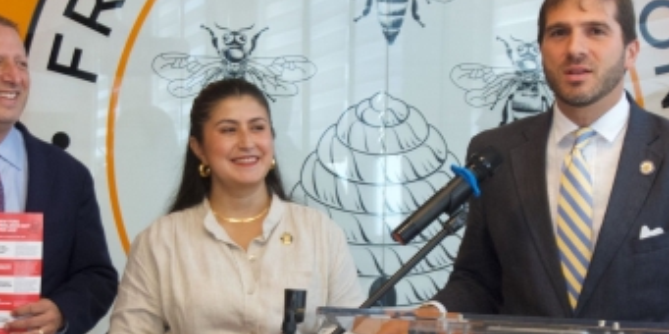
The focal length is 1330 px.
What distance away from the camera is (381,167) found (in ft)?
14.7

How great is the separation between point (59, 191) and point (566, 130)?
1.49 meters

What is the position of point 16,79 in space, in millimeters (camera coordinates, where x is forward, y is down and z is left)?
(3505, -228, 832)

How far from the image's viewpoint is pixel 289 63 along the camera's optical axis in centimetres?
448

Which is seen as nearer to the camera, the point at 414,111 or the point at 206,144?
the point at 206,144

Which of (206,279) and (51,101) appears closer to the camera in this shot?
(206,279)

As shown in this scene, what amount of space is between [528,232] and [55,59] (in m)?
2.21

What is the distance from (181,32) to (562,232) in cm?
213

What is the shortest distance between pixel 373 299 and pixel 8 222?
1230 millimetres

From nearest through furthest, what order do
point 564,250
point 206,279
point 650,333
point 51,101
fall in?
point 650,333 < point 564,250 < point 206,279 < point 51,101

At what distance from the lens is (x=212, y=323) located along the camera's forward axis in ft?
10.4

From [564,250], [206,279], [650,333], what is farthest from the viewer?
[206,279]

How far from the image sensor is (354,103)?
4499mm

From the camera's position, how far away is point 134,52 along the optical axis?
4393 millimetres

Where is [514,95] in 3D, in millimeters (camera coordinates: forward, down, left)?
(4580, -245, -619)

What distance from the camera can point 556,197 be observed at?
104 inches

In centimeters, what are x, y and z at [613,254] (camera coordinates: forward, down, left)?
(252, 17, -53)

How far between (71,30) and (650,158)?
234cm

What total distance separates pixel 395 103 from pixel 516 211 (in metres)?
1.89

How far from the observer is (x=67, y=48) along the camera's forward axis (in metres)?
4.36

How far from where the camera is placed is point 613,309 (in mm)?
2517

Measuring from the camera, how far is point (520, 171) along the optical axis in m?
2.68

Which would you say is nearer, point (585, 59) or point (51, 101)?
point (585, 59)
